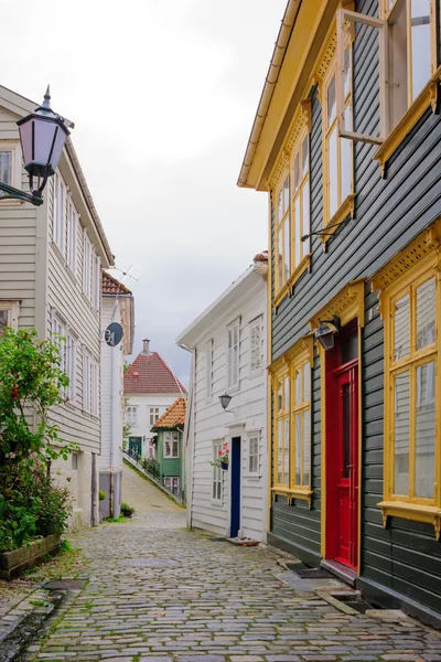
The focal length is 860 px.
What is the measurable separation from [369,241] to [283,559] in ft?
17.6

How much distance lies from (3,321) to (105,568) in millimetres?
5819

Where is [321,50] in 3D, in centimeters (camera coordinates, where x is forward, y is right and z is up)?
(1074, 126, 351)

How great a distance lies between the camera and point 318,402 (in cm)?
1088

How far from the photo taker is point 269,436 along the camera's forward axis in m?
14.6

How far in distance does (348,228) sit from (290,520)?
16.4 feet

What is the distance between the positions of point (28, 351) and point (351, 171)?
195 inches

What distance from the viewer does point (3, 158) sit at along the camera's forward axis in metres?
15.5

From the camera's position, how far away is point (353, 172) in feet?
29.6

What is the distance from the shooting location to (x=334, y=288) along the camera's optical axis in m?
9.92

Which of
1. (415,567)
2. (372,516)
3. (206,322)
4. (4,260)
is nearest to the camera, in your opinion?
(415,567)

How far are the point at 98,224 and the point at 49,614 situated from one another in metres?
14.9

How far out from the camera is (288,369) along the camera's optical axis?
1287 centimetres

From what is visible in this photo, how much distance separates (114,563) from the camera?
11.4 m

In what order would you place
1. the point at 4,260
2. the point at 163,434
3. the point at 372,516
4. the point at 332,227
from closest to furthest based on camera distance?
the point at 372,516, the point at 332,227, the point at 4,260, the point at 163,434

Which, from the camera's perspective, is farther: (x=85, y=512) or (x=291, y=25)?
(x=85, y=512)

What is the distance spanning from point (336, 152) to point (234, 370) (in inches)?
356

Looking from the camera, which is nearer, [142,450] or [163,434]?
[163,434]

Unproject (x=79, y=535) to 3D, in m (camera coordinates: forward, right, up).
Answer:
(17.64, -2.88, -4.20)

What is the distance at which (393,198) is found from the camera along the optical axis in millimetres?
7512

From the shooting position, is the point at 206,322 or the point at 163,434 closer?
the point at 206,322

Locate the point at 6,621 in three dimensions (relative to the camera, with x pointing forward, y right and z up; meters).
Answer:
(6.62, -1.65, -2.24)

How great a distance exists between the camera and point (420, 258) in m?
6.59
